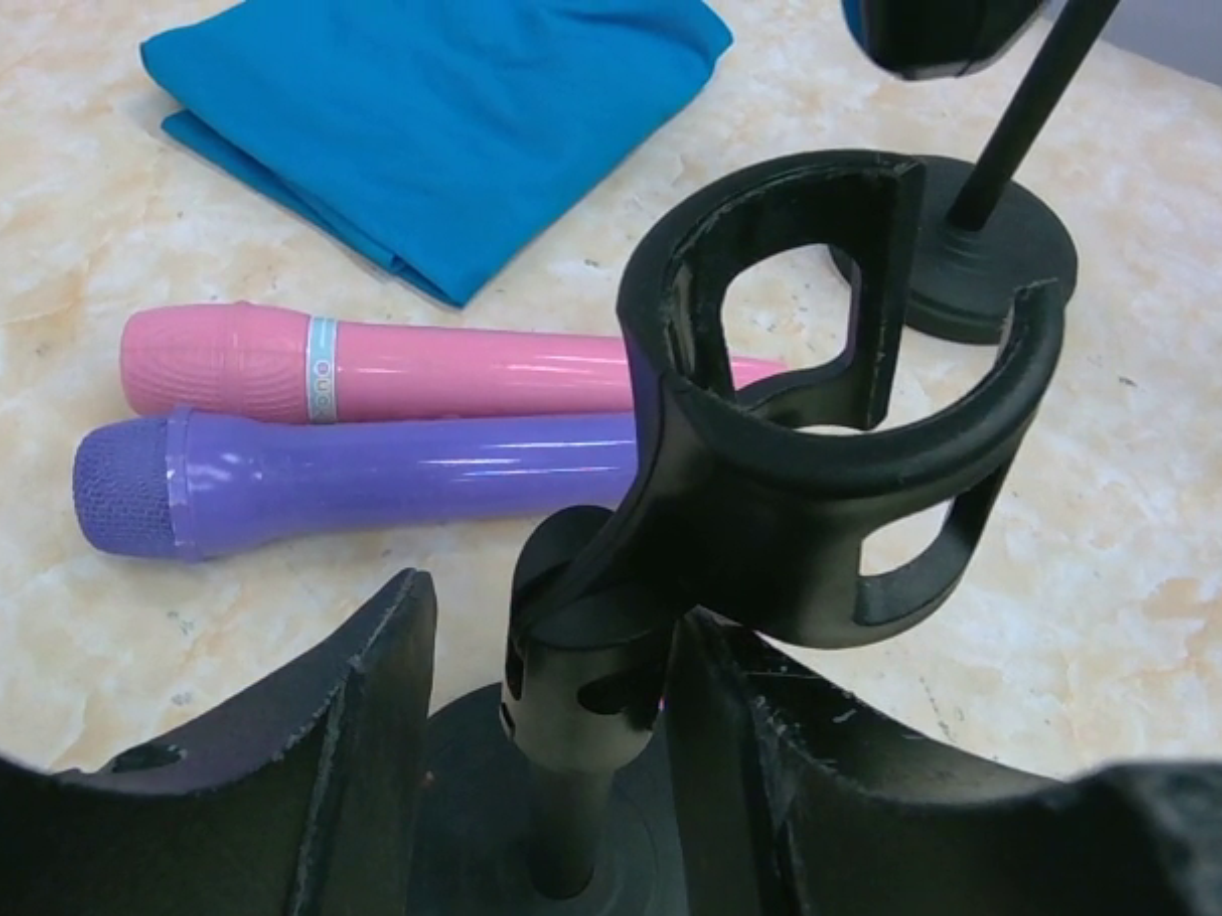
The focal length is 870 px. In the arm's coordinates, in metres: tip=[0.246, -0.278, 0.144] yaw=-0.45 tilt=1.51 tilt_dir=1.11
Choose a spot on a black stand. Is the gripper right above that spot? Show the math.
Black stand: at (997, 246)
Spot straight below the gripper: (545, 596)
Error right in the picture ≈ 0.209 m
Error up in the picture ≈ 0.243 m
Picture right, in the arm's axes = (cos(yaw), sin(yaw)) = (cos(-0.45), sin(-0.45)) = (0.900, -0.435)
Picture up, in the arm's axes = (-sin(yaw), cos(yaw)) = (0.435, 0.900)
Move = error right * picture right + error up * picture up = 0.209 * (0.900, -0.435) + 0.243 * (0.435, 0.900) = (0.294, 0.128) m
Target = tip + move = (0.246, -0.278) + (0.294, 0.128) = (0.540, -0.150) m
Length of the move = sqrt(0.294^2 + 0.128^2) = 0.321 m
Lined up (within 0.02 m)? 0.321 >= 0.02, so no
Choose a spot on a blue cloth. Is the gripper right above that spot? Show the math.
Blue cloth: at (427, 119)
Spot straight below the gripper: (545, 596)
Error right in the picture ≈ -0.048 m
Error up in the picture ≈ 0.299 m
Picture right, in the arm's axes = (cos(yaw), sin(yaw)) = (cos(-0.45), sin(-0.45)) = (0.900, -0.435)
Picture up, in the arm's axes = (-sin(yaw), cos(yaw)) = (0.435, 0.900)
Move = error right * picture right + error up * picture up = -0.048 * (0.900, -0.435) + 0.299 * (0.435, 0.900) = (0.087, 0.290) m
Target = tip + move = (0.246, -0.278) + (0.087, 0.290) = (0.333, 0.012) m
Length of the move = sqrt(0.087^2 + 0.290^2) = 0.303 m
Lined up (within 0.02 m)? 0.303 >= 0.02, so no
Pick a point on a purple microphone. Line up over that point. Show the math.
Purple microphone: at (202, 484)
Spot straight below the gripper: (545, 596)
Error right in the picture ≈ -0.096 m
Error up in the picture ≈ 0.079 m
Picture right, in the arm's axes = (cos(yaw), sin(yaw)) = (cos(-0.45), sin(-0.45)) = (0.900, -0.435)
Picture up, in the arm's axes = (-sin(yaw), cos(yaw)) = (0.435, 0.900)
Move = error right * picture right + error up * picture up = -0.096 * (0.900, -0.435) + 0.079 * (0.435, 0.900) = (-0.052, 0.113) m
Target = tip + move = (0.246, -0.278) + (-0.052, 0.113) = (0.194, -0.165) m
Length of the move = sqrt((-0.052)^2 + 0.113^2) = 0.124 m
Lined up before the move (within 0.02 m)? 0.124 >= 0.02, so no
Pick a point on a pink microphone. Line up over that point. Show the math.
Pink microphone: at (272, 363)
Spot straight below the gripper: (545, 596)
Error right in the picture ≈ -0.085 m
Error up in the picture ≈ 0.131 m
Picture right, in the arm's axes = (cos(yaw), sin(yaw)) = (cos(-0.45), sin(-0.45)) = (0.900, -0.435)
Picture up, in the arm's axes = (-sin(yaw), cos(yaw)) = (0.435, 0.900)
Move = error right * picture right + error up * picture up = -0.085 * (0.900, -0.435) + 0.131 * (0.435, 0.900) = (-0.020, 0.155) m
Target = tip + move = (0.246, -0.278) + (-0.020, 0.155) = (0.226, -0.123) m
Length of the move = sqrt((-0.020)^2 + 0.155^2) = 0.156 m
Lined up before the move (within 0.02 m)? 0.156 >= 0.02, so no
